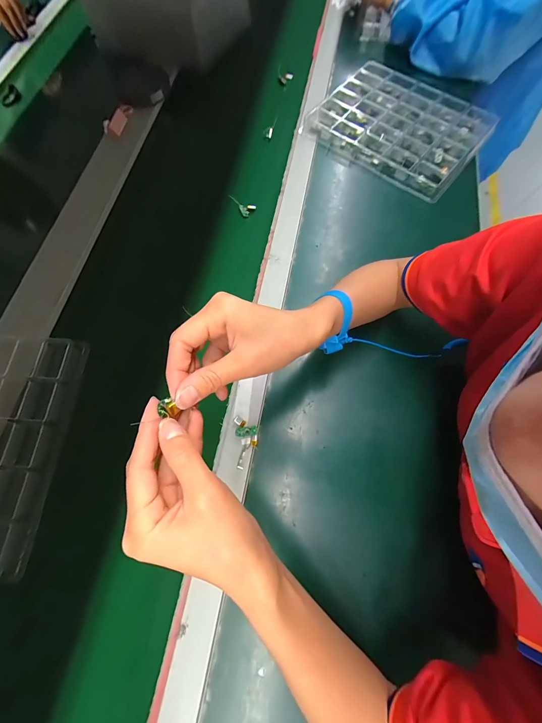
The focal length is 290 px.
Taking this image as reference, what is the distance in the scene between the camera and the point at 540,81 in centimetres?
63.0

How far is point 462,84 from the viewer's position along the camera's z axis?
60.4cm

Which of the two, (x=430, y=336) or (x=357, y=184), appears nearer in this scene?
(x=430, y=336)

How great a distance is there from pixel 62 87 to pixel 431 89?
3.041ft

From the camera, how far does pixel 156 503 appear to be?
0.178 m

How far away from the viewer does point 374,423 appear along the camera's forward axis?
40.7cm

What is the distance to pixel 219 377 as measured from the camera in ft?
0.680

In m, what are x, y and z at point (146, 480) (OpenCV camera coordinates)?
(-0.077, 0.074, 0.180)

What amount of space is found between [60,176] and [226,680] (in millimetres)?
1342

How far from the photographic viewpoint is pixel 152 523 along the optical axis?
0.170 m

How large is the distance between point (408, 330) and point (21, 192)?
3.954 ft

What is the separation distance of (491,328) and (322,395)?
0.702ft

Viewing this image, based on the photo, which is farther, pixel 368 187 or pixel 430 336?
pixel 368 187

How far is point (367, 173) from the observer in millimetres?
536

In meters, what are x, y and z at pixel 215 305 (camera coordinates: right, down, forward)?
(-0.040, -0.040, 0.209)

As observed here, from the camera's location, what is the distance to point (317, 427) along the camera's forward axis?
1.378 feet

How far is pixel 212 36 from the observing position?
2.069ft

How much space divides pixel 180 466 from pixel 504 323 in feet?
0.947

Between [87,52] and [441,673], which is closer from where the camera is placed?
[441,673]

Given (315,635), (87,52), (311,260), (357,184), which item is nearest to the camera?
(315,635)

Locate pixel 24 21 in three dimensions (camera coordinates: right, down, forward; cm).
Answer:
(-58.0, -79.8, 68.3)

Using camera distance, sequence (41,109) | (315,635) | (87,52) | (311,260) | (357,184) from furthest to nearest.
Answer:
(41,109) → (87,52) → (357,184) → (311,260) → (315,635)

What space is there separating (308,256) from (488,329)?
11.39 inches
